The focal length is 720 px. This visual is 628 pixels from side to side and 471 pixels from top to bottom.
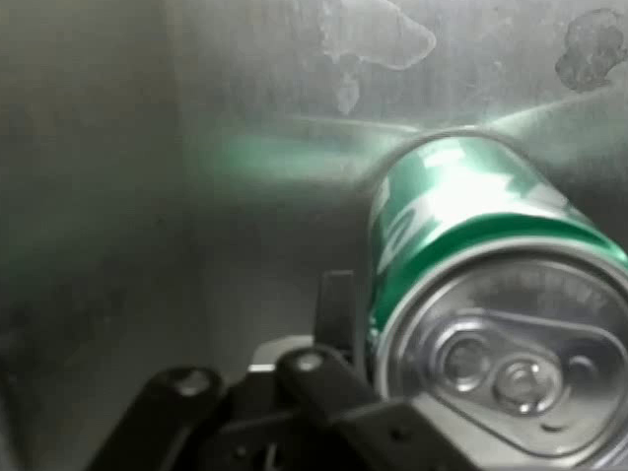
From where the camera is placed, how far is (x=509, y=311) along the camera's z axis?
0.134 m

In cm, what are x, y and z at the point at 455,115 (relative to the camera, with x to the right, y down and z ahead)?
(4.3, -3.6, 21.6)

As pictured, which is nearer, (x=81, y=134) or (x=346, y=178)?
(x=81, y=134)

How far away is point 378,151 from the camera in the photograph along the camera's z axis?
22.1cm

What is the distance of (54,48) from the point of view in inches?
5.62

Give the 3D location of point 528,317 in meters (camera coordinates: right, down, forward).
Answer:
(0.041, 0.016, 0.133)

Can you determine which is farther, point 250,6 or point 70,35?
point 250,6

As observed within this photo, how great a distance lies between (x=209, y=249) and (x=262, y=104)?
0.165 feet

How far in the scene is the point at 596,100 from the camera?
210mm

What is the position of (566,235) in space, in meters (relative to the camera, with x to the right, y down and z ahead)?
(0.047, 0.000, 0.132)

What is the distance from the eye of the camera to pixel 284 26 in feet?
0.698

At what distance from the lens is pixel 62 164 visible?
143 millimetres

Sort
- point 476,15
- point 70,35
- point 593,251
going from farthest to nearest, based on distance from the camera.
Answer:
point 476,15 → point 70,35 → point 593,251

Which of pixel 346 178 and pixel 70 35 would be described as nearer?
pixel 70 35

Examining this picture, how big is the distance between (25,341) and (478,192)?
0.309ft

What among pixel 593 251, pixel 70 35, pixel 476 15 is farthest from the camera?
pixel 476 15

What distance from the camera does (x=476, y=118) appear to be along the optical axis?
0.215 meters

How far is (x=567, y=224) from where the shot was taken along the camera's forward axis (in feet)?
0.443

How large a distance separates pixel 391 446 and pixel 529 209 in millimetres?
68

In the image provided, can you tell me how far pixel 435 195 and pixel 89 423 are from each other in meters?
0.087

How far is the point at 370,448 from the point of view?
9.0 cm

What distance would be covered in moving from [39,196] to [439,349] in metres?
0.078

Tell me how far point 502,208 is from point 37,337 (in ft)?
0.294
